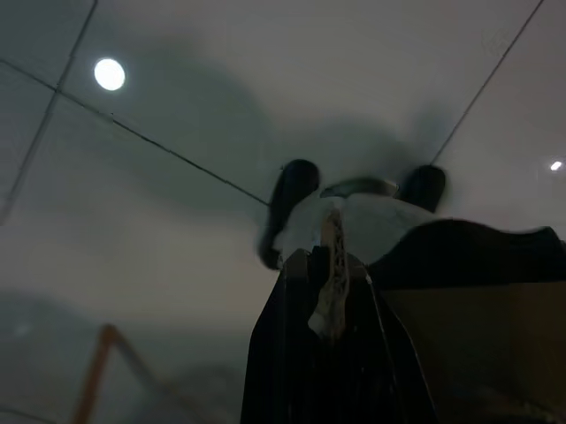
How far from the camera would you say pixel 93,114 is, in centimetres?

58.5 centimetres

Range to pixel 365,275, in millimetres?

82 millimetres

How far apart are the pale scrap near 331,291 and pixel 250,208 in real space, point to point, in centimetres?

57.0 centimetres

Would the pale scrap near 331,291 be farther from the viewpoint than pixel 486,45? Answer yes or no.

No

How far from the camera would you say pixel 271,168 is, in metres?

0.633 metres

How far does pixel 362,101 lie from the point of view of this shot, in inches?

24.2 inches

